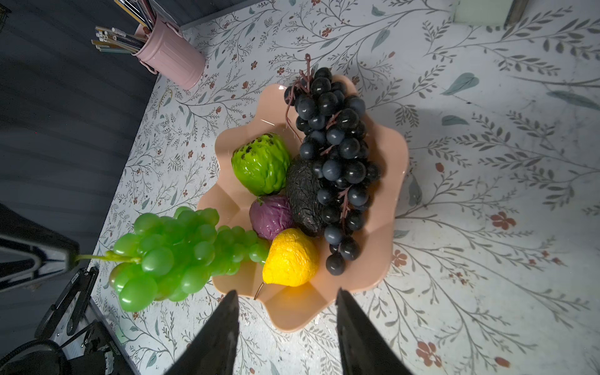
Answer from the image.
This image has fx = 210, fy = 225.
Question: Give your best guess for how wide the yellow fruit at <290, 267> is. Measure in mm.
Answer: roughly 50 mm

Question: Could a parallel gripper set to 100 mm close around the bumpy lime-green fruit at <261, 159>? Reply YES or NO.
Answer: YES

